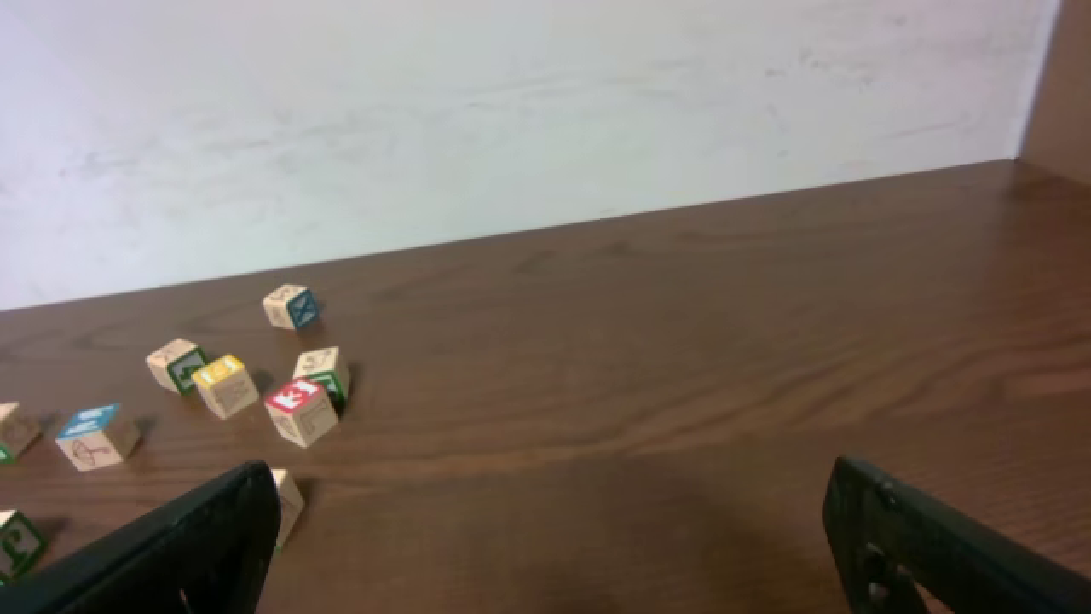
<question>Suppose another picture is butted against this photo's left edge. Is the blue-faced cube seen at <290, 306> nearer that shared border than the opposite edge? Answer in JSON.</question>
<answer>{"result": "yes"}</answer>
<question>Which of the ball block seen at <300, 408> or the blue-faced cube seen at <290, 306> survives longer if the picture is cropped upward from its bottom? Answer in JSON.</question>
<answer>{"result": "the blue-faced cube"}</answer>
